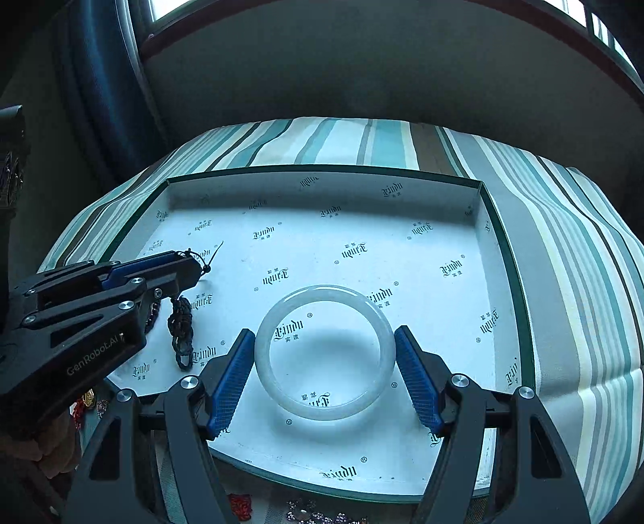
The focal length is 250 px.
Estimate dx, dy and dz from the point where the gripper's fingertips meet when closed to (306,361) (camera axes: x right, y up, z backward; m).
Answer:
(-0.011, -0.015, -0.005)

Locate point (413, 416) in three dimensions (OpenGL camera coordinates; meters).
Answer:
(0.047, -0.077, -0.107)

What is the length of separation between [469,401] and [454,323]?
0.083 m

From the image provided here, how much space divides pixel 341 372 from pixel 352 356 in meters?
0.012

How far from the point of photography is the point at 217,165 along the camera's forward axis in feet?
1.120

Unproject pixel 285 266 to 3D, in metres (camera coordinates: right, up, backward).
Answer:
(-0.028, 0.003, -0.178)

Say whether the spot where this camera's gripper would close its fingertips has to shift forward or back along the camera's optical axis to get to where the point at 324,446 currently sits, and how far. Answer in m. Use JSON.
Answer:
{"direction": "back", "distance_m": 0.026}

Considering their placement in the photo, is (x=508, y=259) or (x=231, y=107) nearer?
(x=508, y=259)

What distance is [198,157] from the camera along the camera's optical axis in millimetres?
389

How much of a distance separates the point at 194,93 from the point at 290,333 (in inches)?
34.11

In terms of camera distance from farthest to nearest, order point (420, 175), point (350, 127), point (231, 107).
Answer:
point (231, 107), point (350, 127), point (420, 175)

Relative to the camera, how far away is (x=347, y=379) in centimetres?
12.5

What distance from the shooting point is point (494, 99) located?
41.4 cm

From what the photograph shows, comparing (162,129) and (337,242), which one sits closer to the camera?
(337,242)

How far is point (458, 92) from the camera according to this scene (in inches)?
17.40

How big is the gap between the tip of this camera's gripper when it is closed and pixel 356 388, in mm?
33

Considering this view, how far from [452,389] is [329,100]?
70.9 centimetres

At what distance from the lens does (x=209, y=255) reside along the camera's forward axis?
19.5 cm

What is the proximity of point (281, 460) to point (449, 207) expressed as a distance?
8.55 inches

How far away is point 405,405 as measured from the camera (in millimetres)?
112

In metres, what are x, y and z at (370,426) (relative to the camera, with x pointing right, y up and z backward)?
(0.024, -0.080, -0.107)

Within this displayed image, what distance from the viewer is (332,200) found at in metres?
0.211

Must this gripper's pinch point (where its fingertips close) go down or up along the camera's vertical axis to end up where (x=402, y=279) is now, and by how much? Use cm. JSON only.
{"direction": "up", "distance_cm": 3.1}

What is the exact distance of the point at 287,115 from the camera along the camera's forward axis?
0.621 m

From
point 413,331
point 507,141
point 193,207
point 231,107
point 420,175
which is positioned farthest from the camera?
point 231,107

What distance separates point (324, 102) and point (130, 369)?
2.335 ft

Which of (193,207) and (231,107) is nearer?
(193,207)
